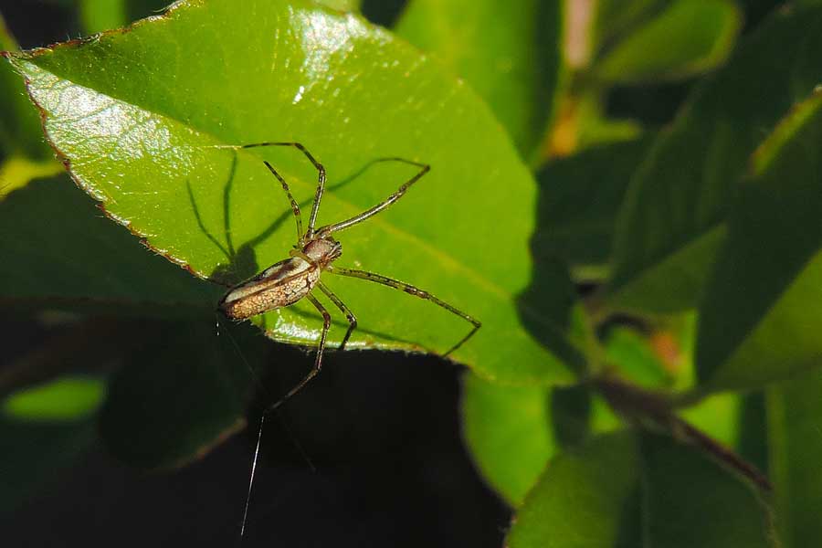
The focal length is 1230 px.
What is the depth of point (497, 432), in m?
0.099
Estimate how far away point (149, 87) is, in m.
0.066
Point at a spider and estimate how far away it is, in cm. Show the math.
Location: (309, 274)
Edge pixels: (240, 537), (377, 159)
Apparent span = √((377 - 240)² + (537 - 159)²) = 402 px
Real span ≈ 2.5 cm
Depth = focal length × real span / apparent span = 1230 × 2.5 / 402 = 7.6 cm
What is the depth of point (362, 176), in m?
0.075
